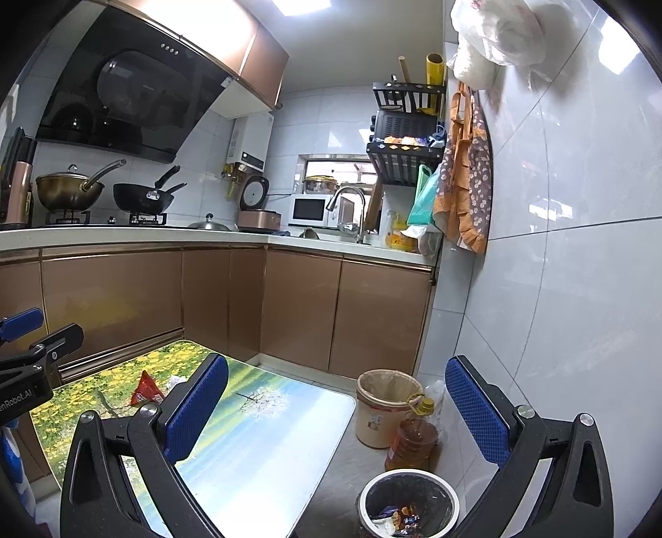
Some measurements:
The image puts the surface at (442, 309) at a depth of 100 centimetres.
The range from the camera to the surface at (255, 393) is 53 centimetres.
The surface at (297, 325) has a depth from the camera of 140 centimetres.
In camera coordinates, the surface at (266, 198) has a depth of 198 centimetres.
The image puts the surface at (171, 170) at a depth of 72 centimetres.
The range from the camera to the surface at (403, 85) is 105 centimetres.
The distance between the lens and the surface at (515, 415) is 6 centimetres.
